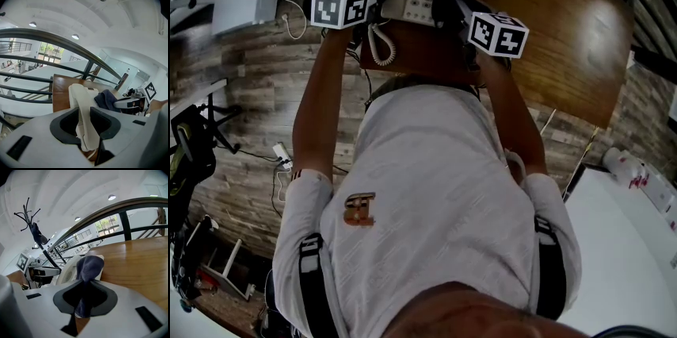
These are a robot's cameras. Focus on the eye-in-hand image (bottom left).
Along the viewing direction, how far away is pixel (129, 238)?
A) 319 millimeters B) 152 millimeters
A
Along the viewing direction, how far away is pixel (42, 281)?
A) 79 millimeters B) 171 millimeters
B
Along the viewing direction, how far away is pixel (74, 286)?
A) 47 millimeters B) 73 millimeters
B
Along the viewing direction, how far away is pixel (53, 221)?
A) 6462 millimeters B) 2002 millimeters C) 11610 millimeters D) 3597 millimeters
D
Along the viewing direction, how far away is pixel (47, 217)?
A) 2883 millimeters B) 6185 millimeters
A
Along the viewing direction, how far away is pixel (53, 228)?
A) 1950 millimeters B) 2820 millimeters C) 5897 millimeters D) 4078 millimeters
D
